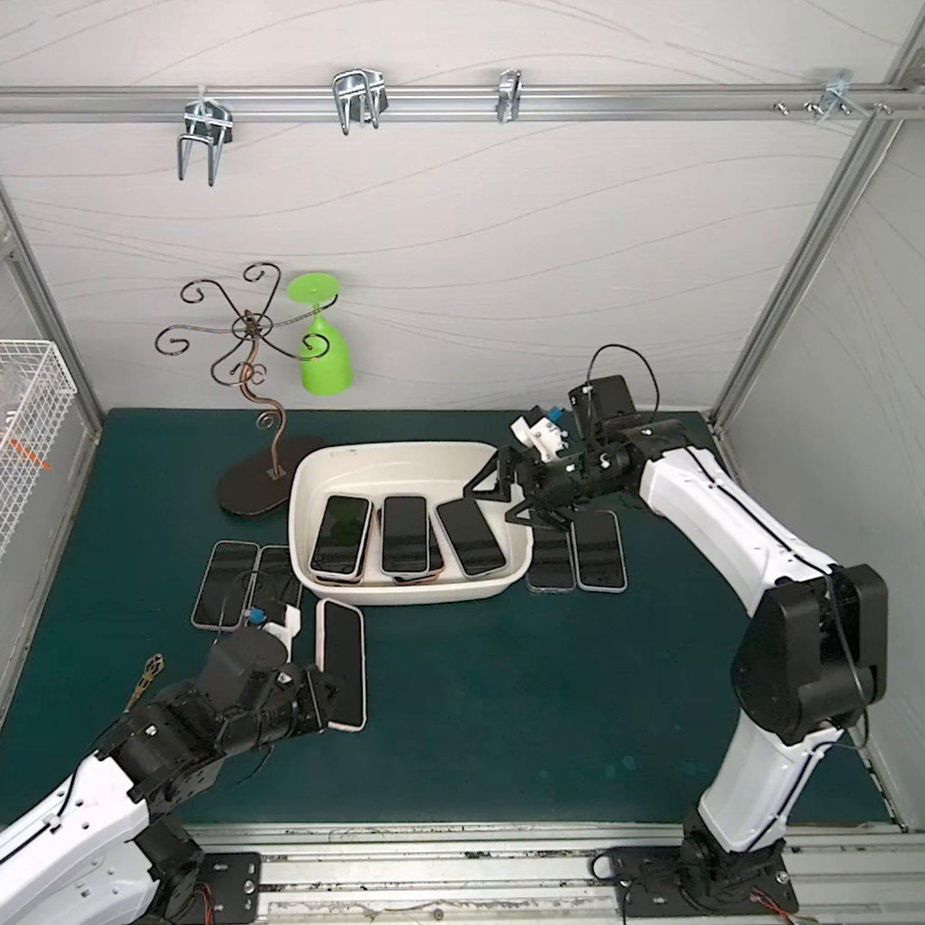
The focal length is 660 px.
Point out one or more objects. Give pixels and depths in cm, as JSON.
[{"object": "diagonal phone white case", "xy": [599, 561], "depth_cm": 102.3}, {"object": "phone in white case", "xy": [543, 574], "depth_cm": 101.2}, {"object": "metal clip hook", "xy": [365, 93], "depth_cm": 77.8}, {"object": "gold fork", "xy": [157, 665], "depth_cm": 92.8}, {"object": "metal double hook", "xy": [203, 118], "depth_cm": 79.9}, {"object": "small metal hook", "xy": [508, 97], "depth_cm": 80.5}]
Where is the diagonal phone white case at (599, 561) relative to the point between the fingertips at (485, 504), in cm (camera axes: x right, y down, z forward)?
20.0, 9.4, 15.0
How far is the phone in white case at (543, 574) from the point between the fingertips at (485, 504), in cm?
21.0
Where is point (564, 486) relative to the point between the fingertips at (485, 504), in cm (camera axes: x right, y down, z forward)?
7.7, -2.5, -10.4
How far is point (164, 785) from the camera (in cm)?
53.0
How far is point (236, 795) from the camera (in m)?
0.82
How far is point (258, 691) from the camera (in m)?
0.60
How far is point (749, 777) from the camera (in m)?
0.59
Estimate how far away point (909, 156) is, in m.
0.85
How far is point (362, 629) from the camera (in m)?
0.85
